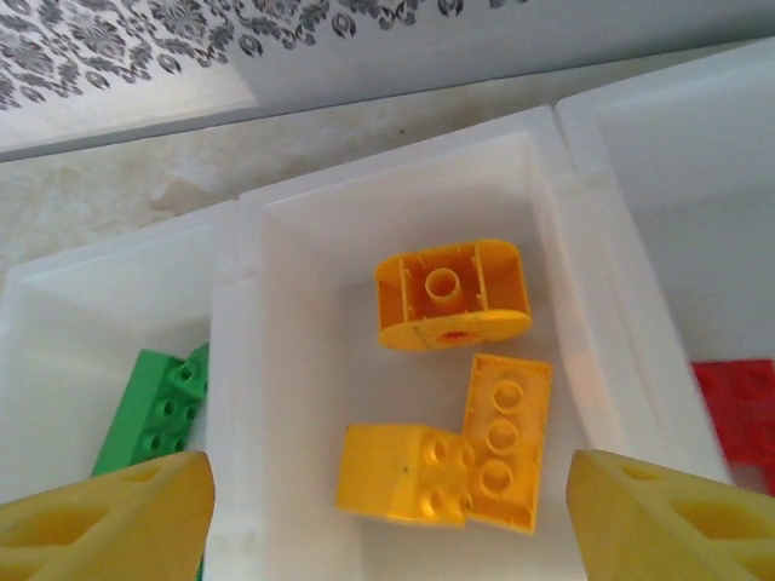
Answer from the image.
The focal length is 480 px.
### Is the gripper's right side, from the camera's view, the side facing the green lego seen at [165, 392]?
No.

### Trimming the picture from its right side, which would disappear sooner: the yellow brick seen at [405, 472] or the green lego seen at [165, 392]?
The yellow brick.

